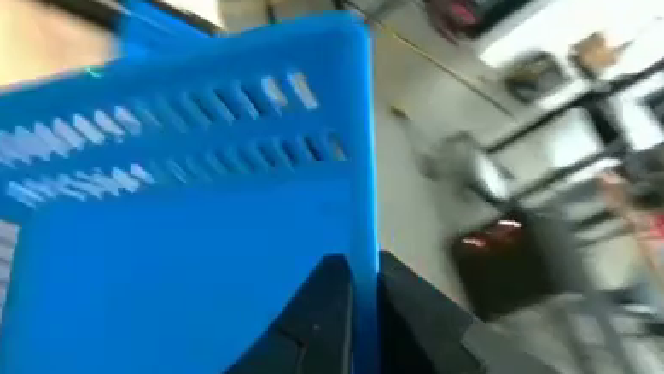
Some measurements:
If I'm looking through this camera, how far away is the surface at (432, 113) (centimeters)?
365.9 centimeters
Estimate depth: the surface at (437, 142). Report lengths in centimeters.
345.8 centimeters
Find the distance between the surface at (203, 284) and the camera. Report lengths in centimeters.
17.4 centimeters
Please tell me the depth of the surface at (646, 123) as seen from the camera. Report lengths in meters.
3.120 meters
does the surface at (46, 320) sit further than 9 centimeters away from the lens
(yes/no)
yes
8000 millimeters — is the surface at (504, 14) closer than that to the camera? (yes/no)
yes
